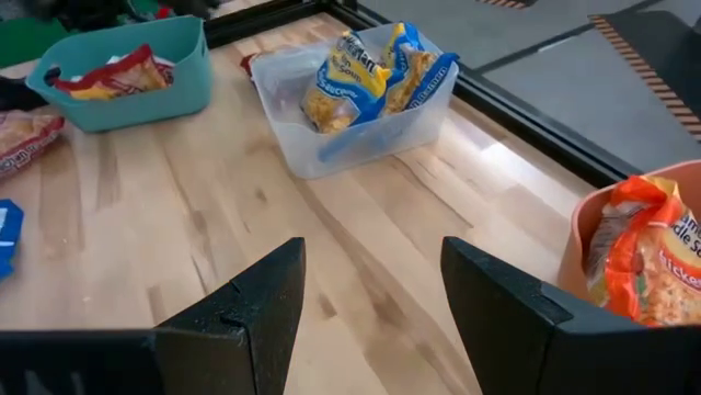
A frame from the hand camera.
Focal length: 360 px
- 61 centimetres forward along the gripper axis — would that still leave it short of the red-and-white packet located at (115, 75)? If something is missing from the image, reply unknown.
- no
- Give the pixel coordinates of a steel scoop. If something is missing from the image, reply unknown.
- unknown
